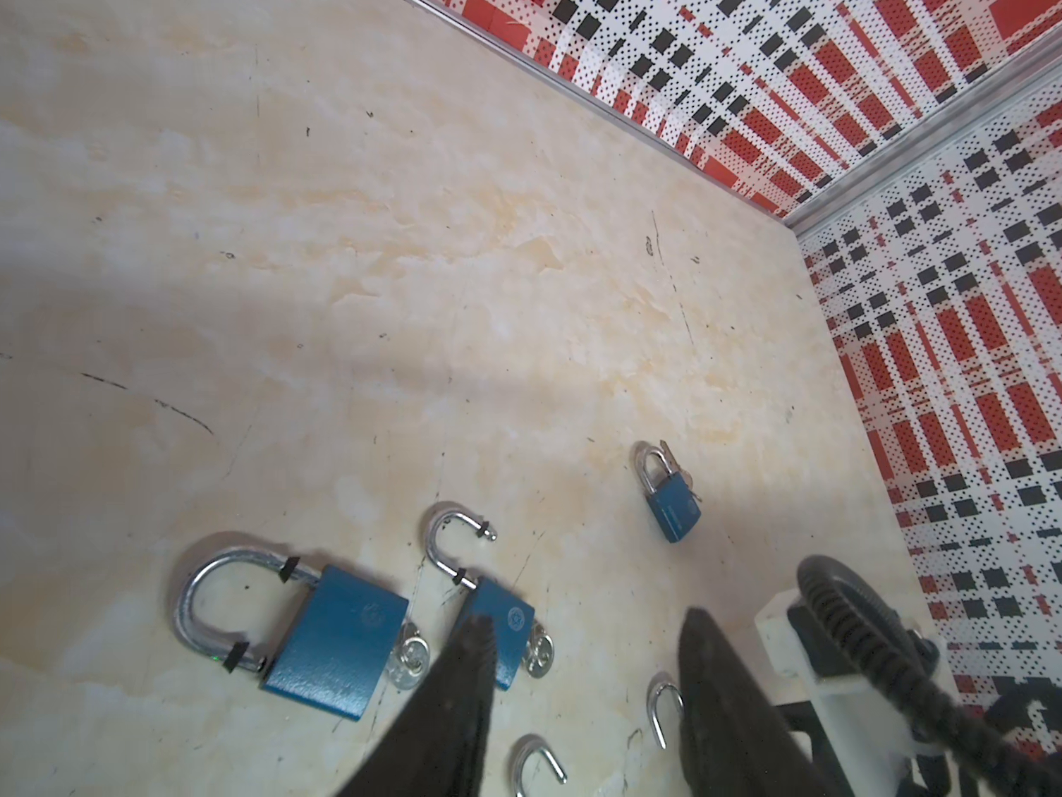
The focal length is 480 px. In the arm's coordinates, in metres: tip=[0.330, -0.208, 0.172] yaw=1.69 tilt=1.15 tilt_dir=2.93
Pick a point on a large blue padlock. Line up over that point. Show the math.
Large blue padlock: at (338, 633)
Where the gripper would land: (369, 673)
Error right in the image ≈ -0.015 m
Error up in the image ≈ 0.012 m
Image right, in the arm's axes = (cos(yaw), sin(yaw)) = (cos(1.69), sin(1.69)) = (-0.119, 0.993)
Image up, in the arm's axes = (-sin(yaw), cos(yaw)) = (-0.993, -0.119)
Move = error right × image right + error up × image up = -0.015 × (-0.119, 0.993) + 0.012 × (-0.993, -0.119) = (-0.010, -0.016) m
Goal = tip + move = (0.330, -0.208) + (-0.010, -0.016) = (0.320, -0.224) m
Length of the move = √((-0.010)² + (-0.016)²) = 0.019 m
Lined up before moving (within 0.02 m)? 0.019 < 0.02, so yes
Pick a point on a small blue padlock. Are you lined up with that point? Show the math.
Small blue padlock: at (672, 508)
Where the gripper would land: (369, 673)
Error right in the image ≈ 0.188 m
Error up in the image ≈ 0.097 m
Image right, in the arm's axes = (cos(yaw), sin(yaw)) = (cos(1.69), sin(1.69)) = (-0.119, 0.993)
Image up, in the arm's axes = (-sin(yaw), cos(yaw)) = (-0.993, -0.119)
Move = error right × image right + error up × image up = 0.188 × (-0.119, 0.993) + 0.097 × (-0.993, -0.119) = (-0.119, 0.175) m
Goal = tip + move = (0.330, -0.208) + (-0.119, 0.175) = (0.211, -0.033) m
Length of the move = √((-0.119)² + 0.175²) = 0.212 m
Lined up (within 0.02 m)? 0.212 ≥ 0.02, so no
